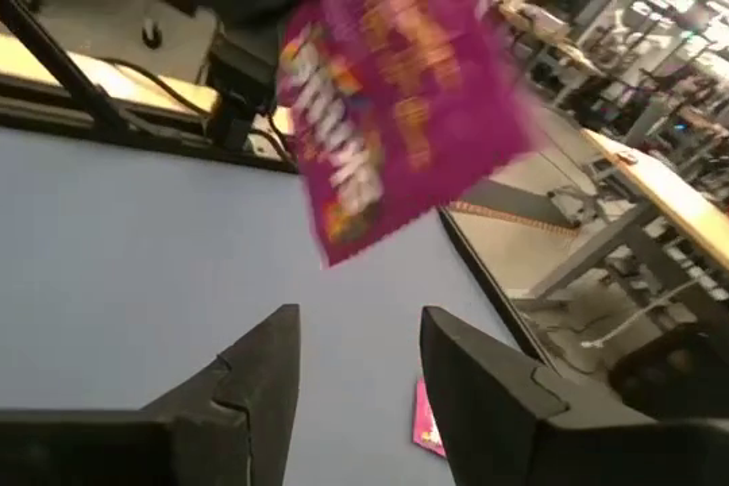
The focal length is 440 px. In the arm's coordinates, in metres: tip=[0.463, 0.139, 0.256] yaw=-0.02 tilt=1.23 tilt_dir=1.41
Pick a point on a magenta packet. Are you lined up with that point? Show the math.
Magenta packet: at (394, 110)
Going straight down, the gripper lands at: (366, 318)
Error right in the picture ≈ -0.010 m (as if seen from straight overhead; perspective puts the point's pixel right of the landing spot)
Error up in the picture ≈ 0.028 m
Picture right, in the arm's axes = (cos(yaw), sin(yaw)) = (cos(-0.02), sin(-0.02)) = (1.000, -0.020)
Picture up, in the arm's axes = (-sin(yaw), cos(yaw)) = (0.020, 1.000)
Move = error right · picture right + error up · picture up = -0.010 · (1.000, -0.020) + 0.028 · (0.020, 1.000) = (-0.009, 0.028) m
Goal = tip + move = (0.463, 0.139) + (-0.009, 0.028) = (0.454, 0.167) m
Distance to move = √((-0.009)² + 0.028²) = 0.029 m
Lined up (within 0.02 m)? 0.029 ≥ 0.02, so no
